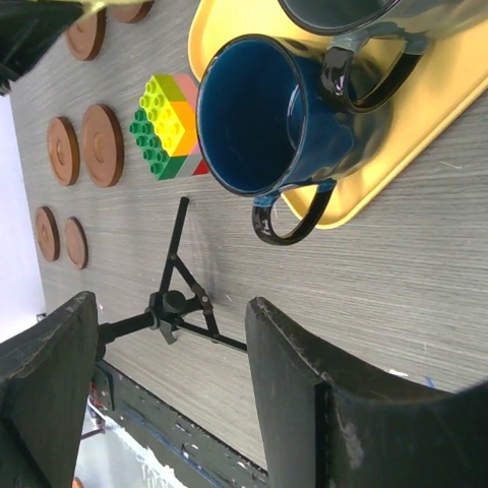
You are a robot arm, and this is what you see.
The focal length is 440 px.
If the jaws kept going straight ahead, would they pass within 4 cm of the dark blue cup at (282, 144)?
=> No
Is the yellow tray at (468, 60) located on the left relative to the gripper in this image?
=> No
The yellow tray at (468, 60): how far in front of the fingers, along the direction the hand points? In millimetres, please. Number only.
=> 137
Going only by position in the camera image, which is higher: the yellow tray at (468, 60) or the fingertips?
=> The yellow tray at (468, 60)
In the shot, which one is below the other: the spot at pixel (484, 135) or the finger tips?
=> The finger tips
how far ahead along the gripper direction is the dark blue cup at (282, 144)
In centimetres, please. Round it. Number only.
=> 17
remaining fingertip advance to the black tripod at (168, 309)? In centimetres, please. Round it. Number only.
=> 14
